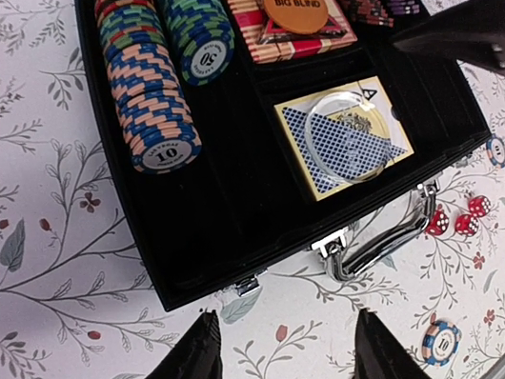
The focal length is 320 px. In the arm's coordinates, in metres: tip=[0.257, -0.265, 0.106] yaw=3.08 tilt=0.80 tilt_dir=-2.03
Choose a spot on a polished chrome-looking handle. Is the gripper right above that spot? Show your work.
Polished chrome-looking handle: at (332, 247)
Going straight down, the gripper lands at: (229, 291)
Gap right in the picture ≈ 0.056 m
Gap up in the picture ≈ 0.028 m
Picture right, in the arm's axes = (cos(yaw), sin(yaw)) = (cos(3.08), sin(3.08)) = (-0.998, 0.062)
Picture up, in the arm's axes = (-sin(yaw), cos(yaw)) = (-0.062, -0.998)
Move = gap right × picture right + gap up × picture up = 0.056 × (-0.998, 0.062) + 0.028 × (-0.062, -0.998) = (-0.058, -0.024) m
Target = tip + move = (0.257, -0.265) + (-0.058, -0.024) = (0.199, -0.289) m
Length of the move = √((-0.058)² + (-0.024)²) = 0.063 m
Lined up (within 0.02 m)? 0.063 ≥ 0.02, so no
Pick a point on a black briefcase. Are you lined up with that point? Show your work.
Black briefcase: at (217, 220)
Going straight down, the gripper lands at: (229, 291)
Gap right in the picture ≈ -0.010 m
Gap up in the picture ≈ 0.042 m
Picture right, in the arm's axes = (cos(yaw), sin(yaw)) = (cos(3.08), sin(3.08)) = (-0.998, 0.062)
Picture up, in the arm's axes = (-sin(yaw), cos(yaw)) = (-0.062, -0.998)
Move = gap right × picture right + gap up × picture up = -0.010 × (-0.998, 0.062) + 0.042 × (-0.062, -0.998) = (0.007, -0.043) m
Target = tip + move = (0.257, -0.265) + (0.007, -0.043) = (0.264, -0.308) m
Length of the move = √(0.007² + (-0.043)²) = 0.044 m
Lined up (within 0.02 m)? 0.044 ≥ 0.02, so no
